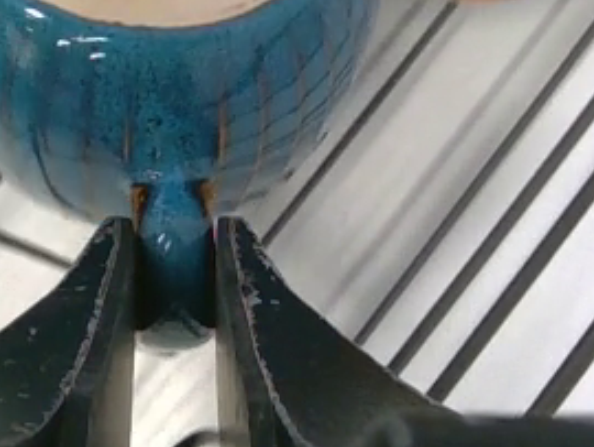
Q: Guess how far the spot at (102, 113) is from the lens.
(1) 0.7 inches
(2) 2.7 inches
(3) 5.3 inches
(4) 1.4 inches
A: (3)
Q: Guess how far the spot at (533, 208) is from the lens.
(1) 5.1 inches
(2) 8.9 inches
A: (2)
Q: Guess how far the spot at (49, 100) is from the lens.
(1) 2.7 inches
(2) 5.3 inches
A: (2)
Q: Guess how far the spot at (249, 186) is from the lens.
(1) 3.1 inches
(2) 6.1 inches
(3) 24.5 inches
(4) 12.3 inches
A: (2)
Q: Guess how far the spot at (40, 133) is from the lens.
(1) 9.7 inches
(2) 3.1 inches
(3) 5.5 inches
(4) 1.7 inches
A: (3)
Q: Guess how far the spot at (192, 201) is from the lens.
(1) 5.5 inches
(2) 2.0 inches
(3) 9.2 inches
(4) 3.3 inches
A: (1)
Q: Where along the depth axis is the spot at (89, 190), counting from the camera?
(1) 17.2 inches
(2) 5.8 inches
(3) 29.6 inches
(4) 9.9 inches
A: (2)
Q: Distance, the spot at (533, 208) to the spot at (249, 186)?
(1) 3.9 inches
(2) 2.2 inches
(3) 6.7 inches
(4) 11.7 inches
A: (1)
